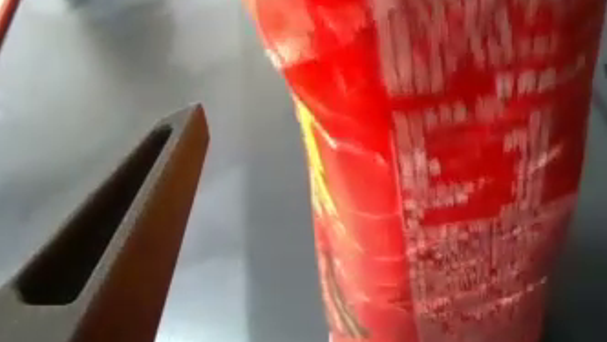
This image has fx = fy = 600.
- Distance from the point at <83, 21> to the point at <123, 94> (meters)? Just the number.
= 0.072
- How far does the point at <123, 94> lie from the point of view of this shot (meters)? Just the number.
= 0.291
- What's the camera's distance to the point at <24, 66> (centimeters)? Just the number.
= 32.3
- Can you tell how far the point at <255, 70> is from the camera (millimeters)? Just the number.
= 281
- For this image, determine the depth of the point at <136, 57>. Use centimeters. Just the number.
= 30.7
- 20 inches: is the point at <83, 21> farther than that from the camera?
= Nope
